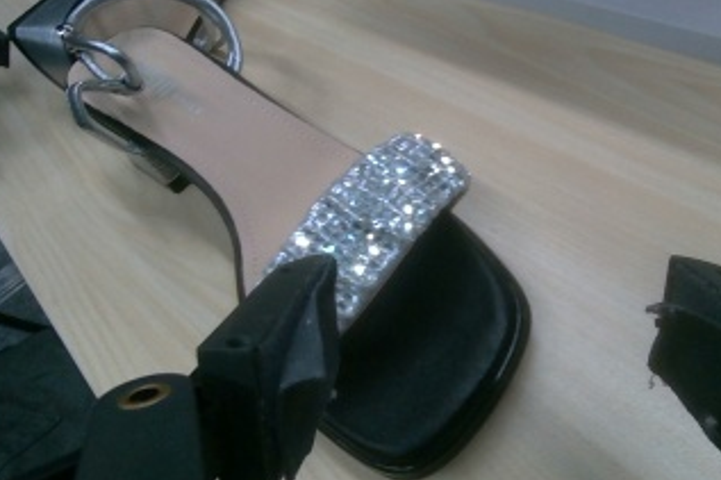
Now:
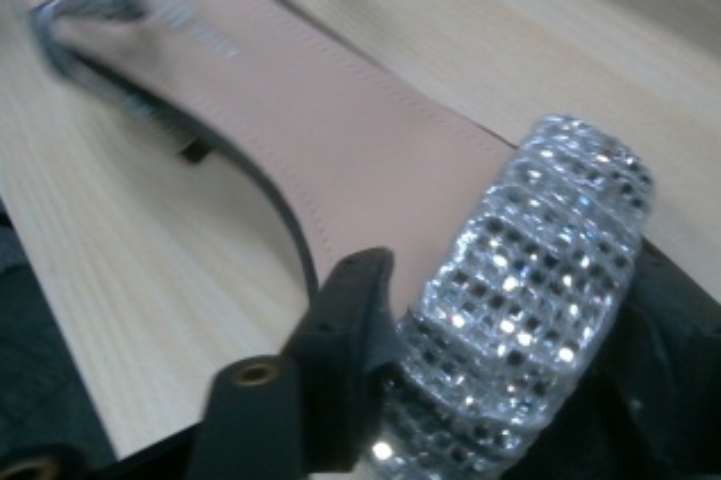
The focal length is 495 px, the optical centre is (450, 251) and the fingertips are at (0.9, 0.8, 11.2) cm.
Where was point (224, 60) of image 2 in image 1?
[193, 115]
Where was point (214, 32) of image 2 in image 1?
[188, 98]
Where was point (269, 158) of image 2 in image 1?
[218, 178]
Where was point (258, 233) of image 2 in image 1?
[217, 246]
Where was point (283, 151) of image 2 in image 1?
[227, 173]
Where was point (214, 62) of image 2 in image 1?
[187, 117]
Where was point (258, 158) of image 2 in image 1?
[210, 178]
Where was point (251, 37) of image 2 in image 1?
[213, 100]
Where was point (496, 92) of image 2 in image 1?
[387, 134]
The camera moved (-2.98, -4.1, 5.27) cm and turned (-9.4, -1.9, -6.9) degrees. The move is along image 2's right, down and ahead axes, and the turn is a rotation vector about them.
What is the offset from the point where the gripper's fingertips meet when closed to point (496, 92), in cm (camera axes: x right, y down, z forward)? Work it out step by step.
Match in image 1: (387, 134)
Lens distortion: small
Corrected for the turn = (387, 134) rotated by (9.4, 1.9, 6.9) degrees = (421, 38)
Disparity in x = 421 − 496 = -75 px
Pixels from centre = 421 − 450 = -29 px
Depth = (focal length × move right − pixels from centre × move ahead) / disparity = (495 × (-2.98) − (-29) × 5.27) / (-75) = (-1475.1 − (-152.83)) / (-75) = -1322.27 / (-75) = 17.6 cm
Right of the camera = (x − centre x) × depth / focal length = (496 − 450) × 17.6 / 495 = 1.6 cm
Down from the camera = (y − centre y) × depth / focal length = (92 − 251) × 17.6 / 495 = -5.7 cm
Offset = (right, down, depth) − fingertips = (1.6, -5.7, 17.6) − (0.9, 0.8, 11.2) = (0.7, -6.5, 6.4) cm
Would the fingertips close on that exact spot? no
